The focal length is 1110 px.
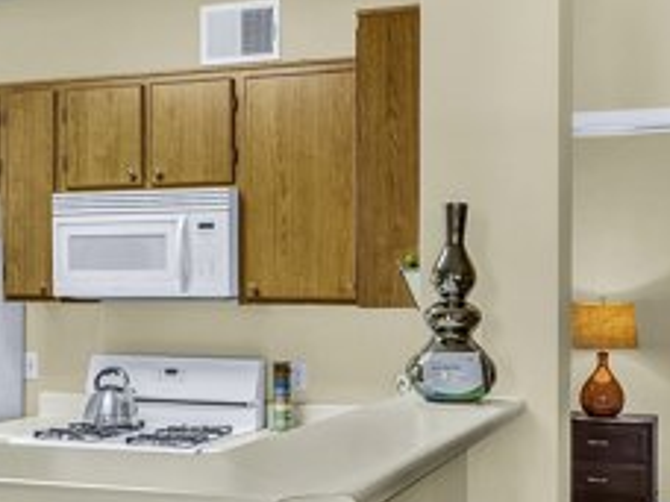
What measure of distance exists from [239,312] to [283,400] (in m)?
0.43

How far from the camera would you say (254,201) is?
4128 mm

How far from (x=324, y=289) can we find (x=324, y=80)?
0.75m

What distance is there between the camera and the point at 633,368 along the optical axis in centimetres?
761

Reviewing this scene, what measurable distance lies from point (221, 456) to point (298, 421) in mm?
2643

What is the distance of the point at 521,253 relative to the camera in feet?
8.73

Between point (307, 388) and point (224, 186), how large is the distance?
33.8 inches

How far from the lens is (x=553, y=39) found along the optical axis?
2673mm

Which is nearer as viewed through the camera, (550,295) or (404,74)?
(550,295)

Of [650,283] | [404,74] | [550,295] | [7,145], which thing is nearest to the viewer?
[550,295]

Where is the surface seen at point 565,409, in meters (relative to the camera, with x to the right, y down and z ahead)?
(0.57, 0.39, 2.73)

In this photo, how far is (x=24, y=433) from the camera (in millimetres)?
4163

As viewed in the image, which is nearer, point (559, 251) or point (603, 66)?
point (559, 251)

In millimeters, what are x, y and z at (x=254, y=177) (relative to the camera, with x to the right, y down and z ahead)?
(-302, -268, 4140)

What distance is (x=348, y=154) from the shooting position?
401 centimetres

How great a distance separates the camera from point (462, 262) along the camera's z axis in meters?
2.55

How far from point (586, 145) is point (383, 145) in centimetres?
448

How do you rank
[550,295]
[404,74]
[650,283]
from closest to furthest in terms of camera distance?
[550,295] → [404,74] → [650,283]

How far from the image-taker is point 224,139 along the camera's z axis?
13.7ft

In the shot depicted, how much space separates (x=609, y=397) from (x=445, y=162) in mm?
4679

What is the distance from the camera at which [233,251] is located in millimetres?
4070

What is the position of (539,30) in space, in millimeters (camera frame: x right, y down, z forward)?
(480, -515, 2694)

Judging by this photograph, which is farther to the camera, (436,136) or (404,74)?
(404,74)
